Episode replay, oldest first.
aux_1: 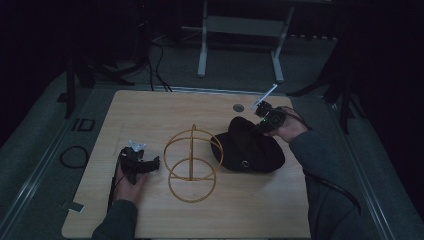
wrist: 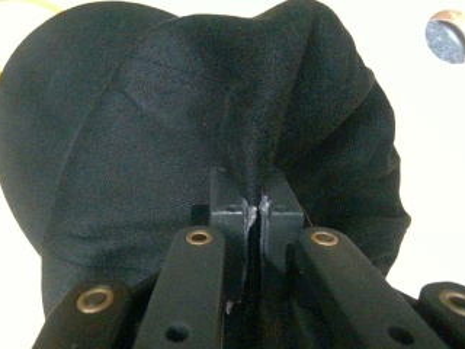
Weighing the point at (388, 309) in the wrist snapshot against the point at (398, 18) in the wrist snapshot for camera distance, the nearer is the point at (388, 309) in the wrist snapshot.
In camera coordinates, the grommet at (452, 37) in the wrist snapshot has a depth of 292 mm.
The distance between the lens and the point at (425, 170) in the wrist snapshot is 277 mm.
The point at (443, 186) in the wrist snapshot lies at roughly 277 mm from the camera.
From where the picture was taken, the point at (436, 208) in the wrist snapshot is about 274 mm away.
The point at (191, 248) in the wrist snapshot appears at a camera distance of 70 mm.
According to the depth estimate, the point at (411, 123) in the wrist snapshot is 280 mm from the camera.
